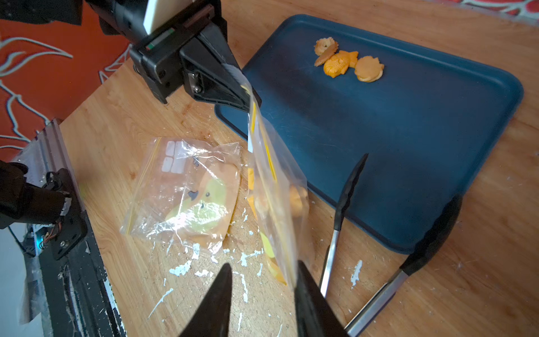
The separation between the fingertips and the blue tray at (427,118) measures 30.3 centimetres.
